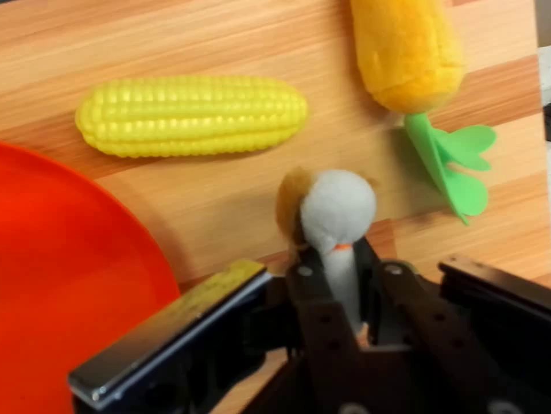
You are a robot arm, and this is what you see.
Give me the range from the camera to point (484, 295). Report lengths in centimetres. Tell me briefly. Close to 11.3 cm.
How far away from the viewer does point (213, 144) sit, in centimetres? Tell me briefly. Depth: 17.9 cm.
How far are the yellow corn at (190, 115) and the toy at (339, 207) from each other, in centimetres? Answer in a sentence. I'd say 7.1 cm.
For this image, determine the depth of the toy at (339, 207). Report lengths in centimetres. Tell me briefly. Looks like 14.7 cm.
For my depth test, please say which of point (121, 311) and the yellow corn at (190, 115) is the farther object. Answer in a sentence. My answer is point (121, 311).
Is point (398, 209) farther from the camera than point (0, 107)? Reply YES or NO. YES
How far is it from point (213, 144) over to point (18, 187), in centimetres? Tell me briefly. About 8.7 cm apart.
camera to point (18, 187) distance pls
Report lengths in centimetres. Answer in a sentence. It's roughly 18.0 cm from the lens.
